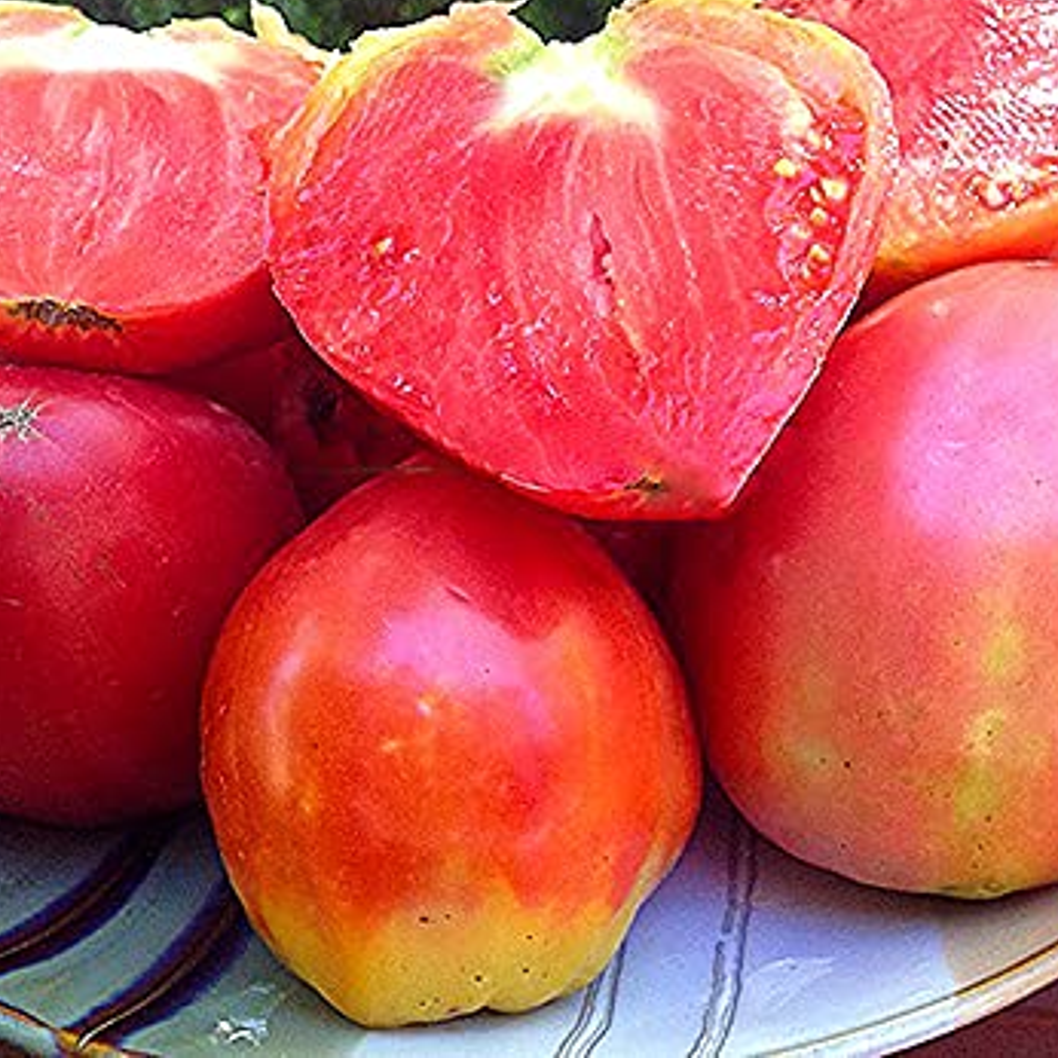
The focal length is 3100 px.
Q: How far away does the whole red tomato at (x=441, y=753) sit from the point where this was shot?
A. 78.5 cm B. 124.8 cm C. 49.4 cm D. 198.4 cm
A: C. 49.4 cm
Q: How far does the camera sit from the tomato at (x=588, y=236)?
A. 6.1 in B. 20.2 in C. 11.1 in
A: B. 20.2 in
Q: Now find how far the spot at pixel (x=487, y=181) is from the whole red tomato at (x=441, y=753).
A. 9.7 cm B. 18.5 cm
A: A. 9.7 cm
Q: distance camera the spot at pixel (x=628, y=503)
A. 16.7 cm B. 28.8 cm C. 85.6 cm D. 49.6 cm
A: D. 49.6 cm
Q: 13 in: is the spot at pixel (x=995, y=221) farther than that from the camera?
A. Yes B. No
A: A. Yes
